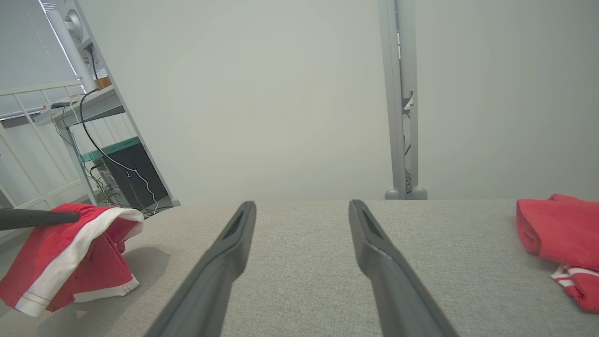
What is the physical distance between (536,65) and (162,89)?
1.034 m

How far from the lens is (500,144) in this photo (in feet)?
1.722

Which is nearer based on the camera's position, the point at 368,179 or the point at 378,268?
the point at 378,268

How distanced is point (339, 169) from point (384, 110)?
8.19 inches

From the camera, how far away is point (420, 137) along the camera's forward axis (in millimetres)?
588

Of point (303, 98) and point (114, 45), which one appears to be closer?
point (303, 98)

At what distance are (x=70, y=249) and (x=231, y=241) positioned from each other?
303mm

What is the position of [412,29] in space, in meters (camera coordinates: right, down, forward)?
(0.251, -0.306, 0.504)

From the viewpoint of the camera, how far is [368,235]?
82mm

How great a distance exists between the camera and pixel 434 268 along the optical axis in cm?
23.9

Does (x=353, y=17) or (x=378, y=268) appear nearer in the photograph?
(x=378, y=268)

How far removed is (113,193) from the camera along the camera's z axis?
1.347m

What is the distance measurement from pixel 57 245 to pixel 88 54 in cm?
112.8

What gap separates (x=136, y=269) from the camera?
38.0 centimetres

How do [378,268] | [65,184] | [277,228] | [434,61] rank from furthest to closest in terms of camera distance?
[65,184] → [434,61] → [277,228] → [378,268]

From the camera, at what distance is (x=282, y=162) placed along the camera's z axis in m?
0.757

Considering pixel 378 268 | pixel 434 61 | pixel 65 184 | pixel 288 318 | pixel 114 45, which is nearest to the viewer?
pixel 378 268

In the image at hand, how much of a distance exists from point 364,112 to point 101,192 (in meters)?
1.616

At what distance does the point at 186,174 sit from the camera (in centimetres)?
94.4

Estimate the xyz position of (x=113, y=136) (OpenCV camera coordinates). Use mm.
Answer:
(-1591, -256, 1924)

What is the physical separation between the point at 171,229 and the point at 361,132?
0.522 m

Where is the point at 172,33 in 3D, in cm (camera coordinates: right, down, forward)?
(-39.5, -41.6, 70.5)

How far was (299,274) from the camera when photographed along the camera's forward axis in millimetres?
276
